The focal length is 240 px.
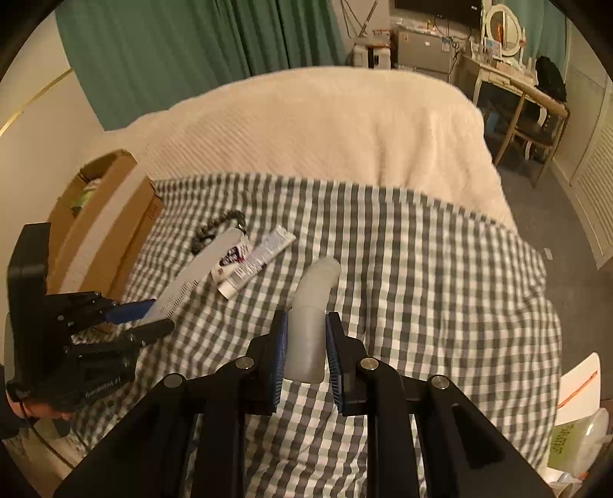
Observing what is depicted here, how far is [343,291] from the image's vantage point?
0.27m

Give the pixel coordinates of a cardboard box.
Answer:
(104, 226)

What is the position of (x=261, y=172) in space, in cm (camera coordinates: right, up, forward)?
(-7.1, 13.0, 35.0)

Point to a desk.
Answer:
[510,81]

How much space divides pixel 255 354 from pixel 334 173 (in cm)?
31.1

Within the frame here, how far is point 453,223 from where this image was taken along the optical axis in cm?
26.9

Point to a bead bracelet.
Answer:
(215,230)

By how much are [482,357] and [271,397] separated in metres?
0.25

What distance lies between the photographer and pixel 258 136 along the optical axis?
37.0 cm

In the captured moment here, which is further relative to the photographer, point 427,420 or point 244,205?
point 244,205

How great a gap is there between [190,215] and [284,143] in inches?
7.74

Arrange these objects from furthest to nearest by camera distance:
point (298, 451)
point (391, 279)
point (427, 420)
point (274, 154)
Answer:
point (274, 154)
point (391, 279)
point (298, 451)
point (427, 420)

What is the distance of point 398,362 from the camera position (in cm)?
20.9

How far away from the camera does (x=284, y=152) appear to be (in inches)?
14.27

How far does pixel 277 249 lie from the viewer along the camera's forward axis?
0.936ft

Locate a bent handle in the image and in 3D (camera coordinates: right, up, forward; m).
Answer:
[312,310], at (0.003, -0.030, 0.128)

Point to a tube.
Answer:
(257, 266)

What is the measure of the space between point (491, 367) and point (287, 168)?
0.40 meters

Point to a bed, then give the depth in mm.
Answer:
[326, 126], 371 mm

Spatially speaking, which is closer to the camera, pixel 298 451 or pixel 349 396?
pixel 349 396

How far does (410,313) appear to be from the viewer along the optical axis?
23.4 cm

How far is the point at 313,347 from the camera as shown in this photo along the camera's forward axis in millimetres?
117

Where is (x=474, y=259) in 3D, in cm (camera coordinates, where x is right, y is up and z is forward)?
(21.5, -0.4, 24.5)
